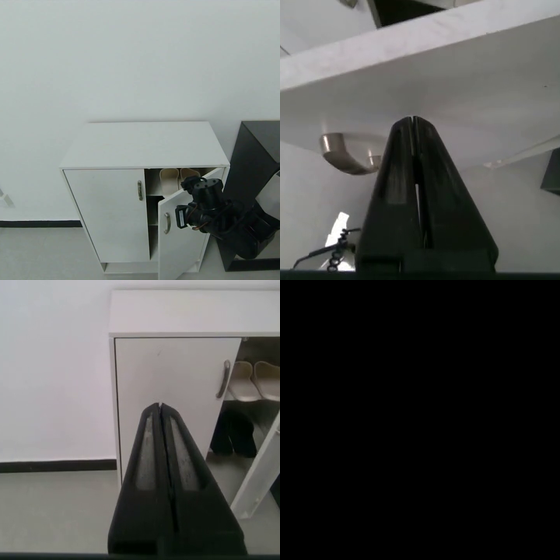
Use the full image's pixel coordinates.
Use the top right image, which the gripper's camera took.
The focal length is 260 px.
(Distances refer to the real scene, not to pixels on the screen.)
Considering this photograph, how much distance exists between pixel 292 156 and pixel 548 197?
96.5cm

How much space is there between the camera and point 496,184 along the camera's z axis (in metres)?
0.922

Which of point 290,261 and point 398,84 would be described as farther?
point 290,261

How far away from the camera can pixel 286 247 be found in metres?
0.937

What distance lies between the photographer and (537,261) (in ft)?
2.890

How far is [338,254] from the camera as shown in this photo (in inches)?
35.85

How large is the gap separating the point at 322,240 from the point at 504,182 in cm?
70.2

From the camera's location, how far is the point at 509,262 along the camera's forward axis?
885mm

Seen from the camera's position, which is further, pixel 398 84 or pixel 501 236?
pixel 501 236

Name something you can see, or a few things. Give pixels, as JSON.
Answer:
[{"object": "open door", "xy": [459, 63]}, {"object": "curved metal handle", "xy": [345, 152]}]

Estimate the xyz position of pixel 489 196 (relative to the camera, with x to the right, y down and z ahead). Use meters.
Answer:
(0.239, 0.197, 0.918)

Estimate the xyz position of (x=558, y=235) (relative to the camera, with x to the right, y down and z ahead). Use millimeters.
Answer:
(454, 315, 886)

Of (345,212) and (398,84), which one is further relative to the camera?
(345,212)

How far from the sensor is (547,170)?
89.3 centimetres

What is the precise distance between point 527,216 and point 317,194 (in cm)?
76.8

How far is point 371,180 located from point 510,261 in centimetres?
55.5

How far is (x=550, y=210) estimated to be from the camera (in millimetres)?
899

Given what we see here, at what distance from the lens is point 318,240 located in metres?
0.933
